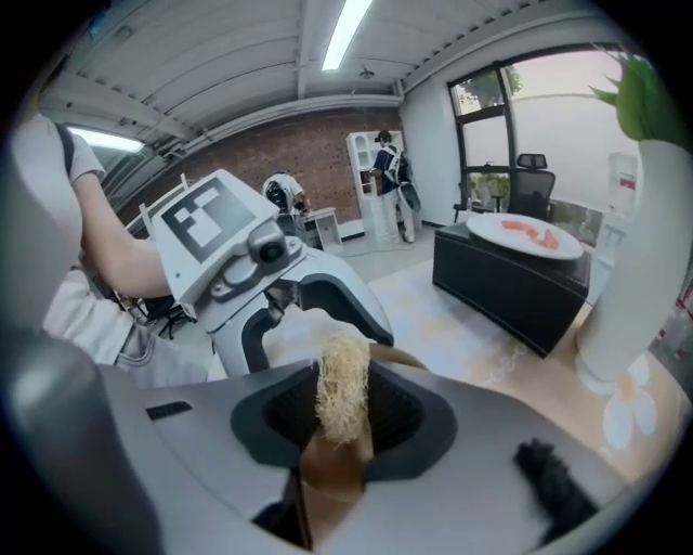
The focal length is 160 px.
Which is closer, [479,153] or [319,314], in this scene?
[319,314]

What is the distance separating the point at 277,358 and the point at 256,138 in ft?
11.79

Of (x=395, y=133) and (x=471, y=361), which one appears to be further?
(x=395, y=133)

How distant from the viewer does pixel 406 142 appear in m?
2.72

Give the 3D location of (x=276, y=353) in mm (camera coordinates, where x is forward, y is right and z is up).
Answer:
(214, -105, -108)

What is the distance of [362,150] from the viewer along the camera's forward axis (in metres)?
2.45

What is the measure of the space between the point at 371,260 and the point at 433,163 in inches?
90.01

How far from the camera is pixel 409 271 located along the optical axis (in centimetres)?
32.5

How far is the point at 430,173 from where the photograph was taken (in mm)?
2652

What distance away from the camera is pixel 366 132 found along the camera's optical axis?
232.9 centimetres

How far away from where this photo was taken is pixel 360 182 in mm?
2751

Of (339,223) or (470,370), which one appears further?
(339,223)

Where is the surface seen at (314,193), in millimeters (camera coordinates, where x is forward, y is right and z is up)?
(2859, -656, 1640)

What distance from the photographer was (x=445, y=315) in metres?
0.21

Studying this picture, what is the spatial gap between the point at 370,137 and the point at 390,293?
3389 mm

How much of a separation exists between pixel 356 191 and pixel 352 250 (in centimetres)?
124.2

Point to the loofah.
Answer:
(343, 385)

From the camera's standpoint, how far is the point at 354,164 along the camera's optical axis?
8.593 feet
